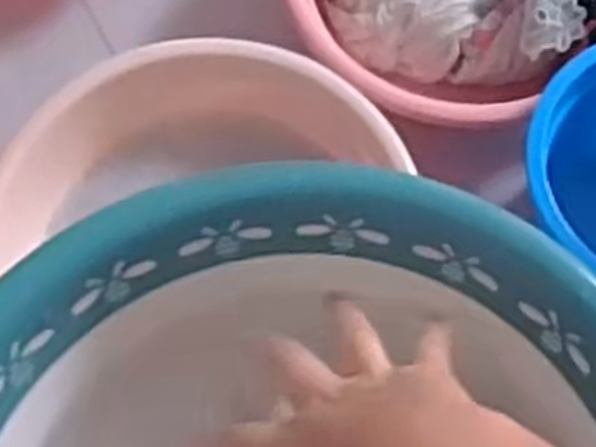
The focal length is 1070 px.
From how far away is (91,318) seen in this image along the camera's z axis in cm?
52.2

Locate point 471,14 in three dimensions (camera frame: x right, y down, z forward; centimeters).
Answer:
(14.3, -17.2, 86.9)

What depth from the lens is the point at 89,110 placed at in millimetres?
813

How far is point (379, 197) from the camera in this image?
50.3 cm

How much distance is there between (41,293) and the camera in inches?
19.44

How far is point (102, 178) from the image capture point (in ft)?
2.871

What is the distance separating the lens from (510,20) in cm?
86.7

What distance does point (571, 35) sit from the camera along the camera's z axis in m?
0.819

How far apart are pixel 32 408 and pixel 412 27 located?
47.1 centimetres

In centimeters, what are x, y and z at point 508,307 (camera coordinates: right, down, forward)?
(10.0, 4.0, 50.9)

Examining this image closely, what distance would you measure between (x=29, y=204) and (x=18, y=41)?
0.213 meters

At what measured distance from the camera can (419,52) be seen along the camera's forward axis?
2.874 feet

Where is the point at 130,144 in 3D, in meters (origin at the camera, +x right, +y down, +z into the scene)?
(-0.134, -0.064, 0.862)

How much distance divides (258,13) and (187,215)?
1.890 feet

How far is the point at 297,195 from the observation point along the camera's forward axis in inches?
19.89

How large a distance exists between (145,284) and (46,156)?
318 millimetres

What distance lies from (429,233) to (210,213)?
103mm
